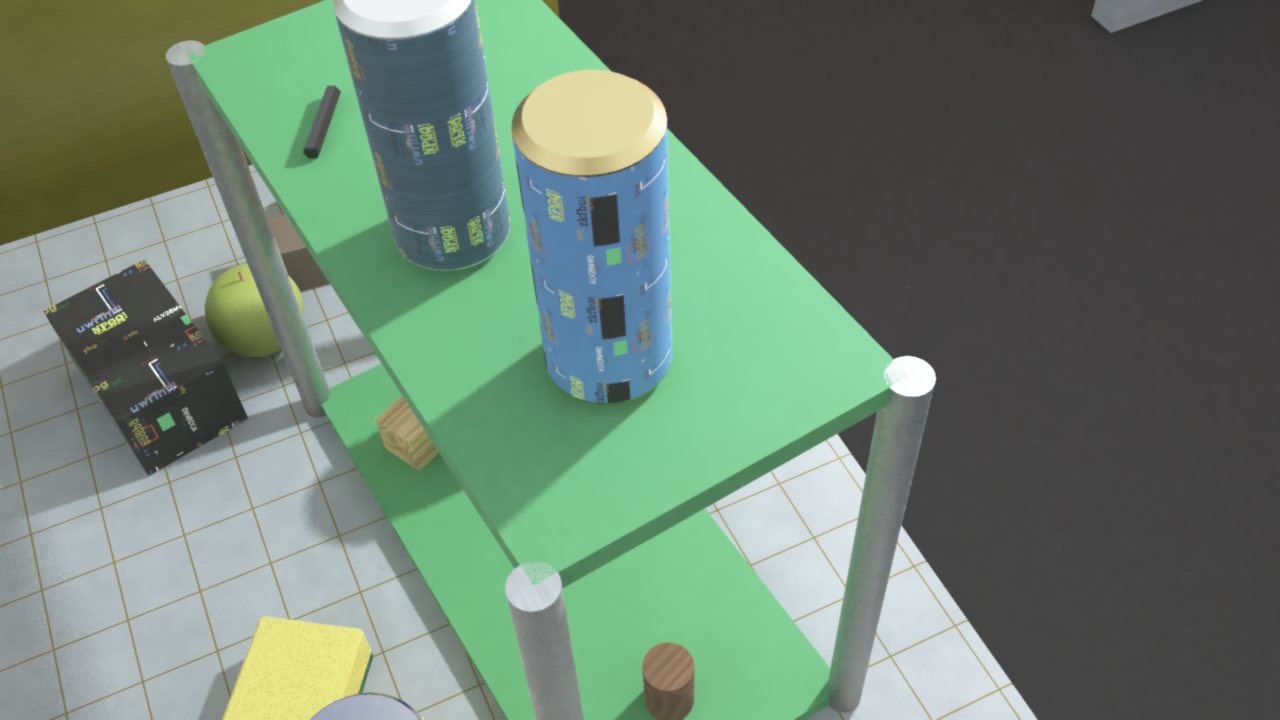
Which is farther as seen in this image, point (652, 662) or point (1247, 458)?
point (1247, 458)

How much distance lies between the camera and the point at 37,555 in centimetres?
85.6

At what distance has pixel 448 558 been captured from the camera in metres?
0.829

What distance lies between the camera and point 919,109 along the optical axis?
2.290m

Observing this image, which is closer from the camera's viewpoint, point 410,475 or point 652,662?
point 652,662

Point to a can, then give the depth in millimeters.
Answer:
[598, 231], 446 millimeters

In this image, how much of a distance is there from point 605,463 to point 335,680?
1.081 feet

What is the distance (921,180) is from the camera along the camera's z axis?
85.76 inches

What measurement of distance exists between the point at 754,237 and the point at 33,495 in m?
0.575

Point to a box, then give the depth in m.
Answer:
(147,366), 0.870 m

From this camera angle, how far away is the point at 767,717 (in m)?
0.756

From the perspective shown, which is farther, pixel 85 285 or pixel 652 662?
pixel 85 285

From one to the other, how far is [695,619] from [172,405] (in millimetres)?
376

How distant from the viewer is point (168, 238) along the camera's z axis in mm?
1037

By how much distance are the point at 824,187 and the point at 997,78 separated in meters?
0.430

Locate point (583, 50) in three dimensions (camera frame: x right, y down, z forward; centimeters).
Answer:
(-2.9, -16.1, 67.3)

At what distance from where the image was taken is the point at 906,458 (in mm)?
562

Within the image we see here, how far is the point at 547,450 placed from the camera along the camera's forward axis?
0.516m

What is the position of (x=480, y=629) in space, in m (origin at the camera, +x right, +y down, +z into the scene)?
(-0.098, 0.166, 0.797)
